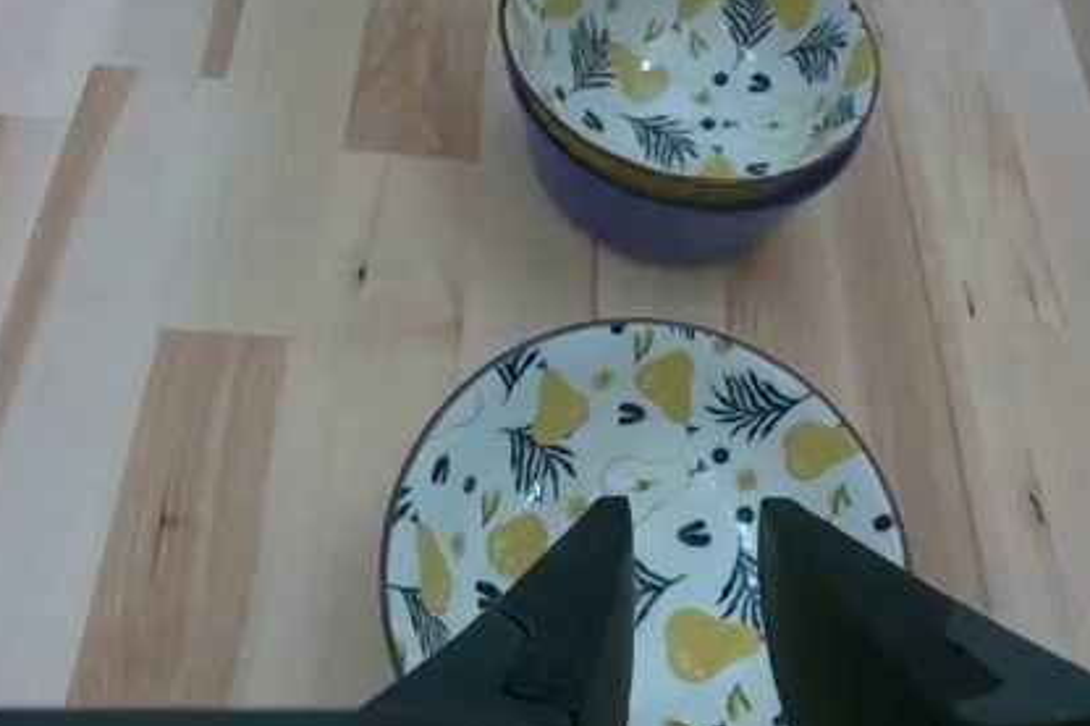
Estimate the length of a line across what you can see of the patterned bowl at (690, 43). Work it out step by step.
Real span ≈ 11.4 cm
Edge pixels: (509, 56), (876, 56)
Apparent span = 876 − 509 = 367 px
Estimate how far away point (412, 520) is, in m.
0.190
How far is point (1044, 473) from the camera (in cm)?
28.6
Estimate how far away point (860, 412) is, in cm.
28.4
